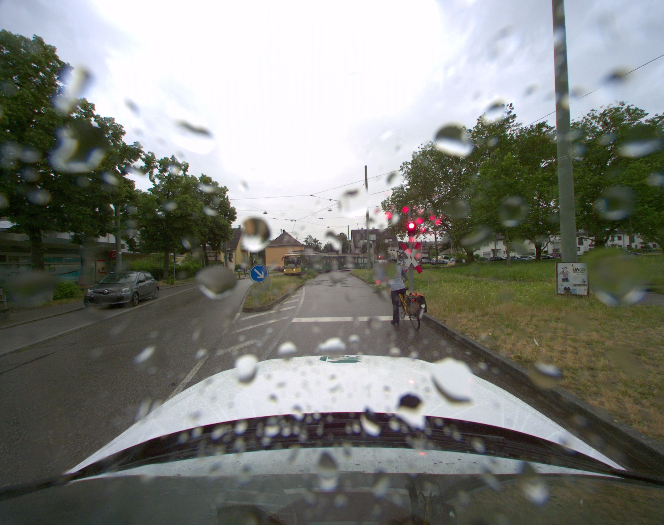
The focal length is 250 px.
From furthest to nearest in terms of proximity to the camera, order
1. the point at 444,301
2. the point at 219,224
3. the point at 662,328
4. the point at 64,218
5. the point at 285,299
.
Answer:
the point at 219,224
the point at 64,218
the point at 285,299
the point at 444,301
the point at 662,328

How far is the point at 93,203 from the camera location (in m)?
14.6

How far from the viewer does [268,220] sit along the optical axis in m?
8.78

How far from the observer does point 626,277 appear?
10.7 metres

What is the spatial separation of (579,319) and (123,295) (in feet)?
49.3

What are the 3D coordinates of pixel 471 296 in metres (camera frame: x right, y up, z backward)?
(3.64, -0.95, -6.73)

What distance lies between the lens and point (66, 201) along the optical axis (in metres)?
13.0

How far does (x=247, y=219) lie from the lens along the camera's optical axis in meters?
8.77

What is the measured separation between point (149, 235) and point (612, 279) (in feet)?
99.8

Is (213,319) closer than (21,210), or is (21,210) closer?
(213,319)

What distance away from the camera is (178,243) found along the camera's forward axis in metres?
21.9

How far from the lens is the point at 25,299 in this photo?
1215 centimetres

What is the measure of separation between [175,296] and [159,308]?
4197mm

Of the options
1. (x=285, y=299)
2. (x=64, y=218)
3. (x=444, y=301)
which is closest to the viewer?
(x=444, y=301)

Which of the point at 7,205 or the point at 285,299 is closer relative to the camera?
the point at 285,299

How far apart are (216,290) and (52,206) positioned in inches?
474

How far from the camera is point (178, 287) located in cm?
2102

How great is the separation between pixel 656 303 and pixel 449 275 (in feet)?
26.5

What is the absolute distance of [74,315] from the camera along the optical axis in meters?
9.25

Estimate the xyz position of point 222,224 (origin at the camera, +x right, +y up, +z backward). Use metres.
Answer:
(-12.80, 4.06, -27.95)

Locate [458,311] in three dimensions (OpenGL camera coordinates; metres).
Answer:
(3.17, -1.30, -6.45)

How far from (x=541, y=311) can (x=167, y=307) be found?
42.0ft

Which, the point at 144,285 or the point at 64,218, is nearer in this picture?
the point at 144,285
